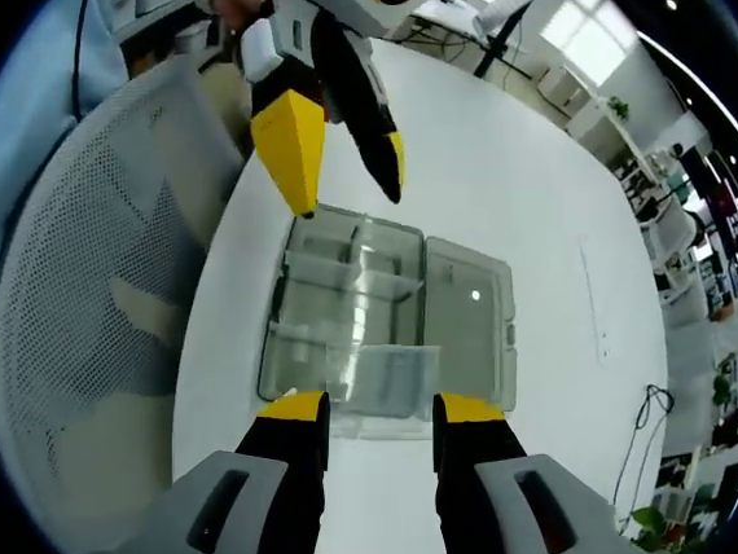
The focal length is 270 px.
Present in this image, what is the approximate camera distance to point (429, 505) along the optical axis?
0.637 ft

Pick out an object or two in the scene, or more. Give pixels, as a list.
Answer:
- loose clear divider (383, 385)
- grey mesh chair (97, 293)

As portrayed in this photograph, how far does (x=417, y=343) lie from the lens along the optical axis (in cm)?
21.5

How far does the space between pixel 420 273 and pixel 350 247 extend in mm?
76

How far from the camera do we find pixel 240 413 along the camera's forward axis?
0.622 ft

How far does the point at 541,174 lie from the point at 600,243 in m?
0.214

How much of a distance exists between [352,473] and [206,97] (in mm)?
372

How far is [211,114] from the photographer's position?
205 mm

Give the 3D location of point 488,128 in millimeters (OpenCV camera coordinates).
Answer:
(238, -299, 455)

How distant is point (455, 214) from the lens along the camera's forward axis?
0.331 m

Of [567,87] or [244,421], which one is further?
[567,87]

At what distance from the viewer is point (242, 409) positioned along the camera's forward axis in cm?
19.1

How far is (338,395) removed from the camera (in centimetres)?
21.6

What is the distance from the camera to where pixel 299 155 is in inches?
3.03

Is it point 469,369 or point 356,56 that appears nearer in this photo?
point 356,56

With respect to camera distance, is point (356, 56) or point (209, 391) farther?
point (209, 391)

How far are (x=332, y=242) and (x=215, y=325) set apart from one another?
13.7cm

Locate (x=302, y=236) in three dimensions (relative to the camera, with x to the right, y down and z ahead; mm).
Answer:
(-66, -40, 262)
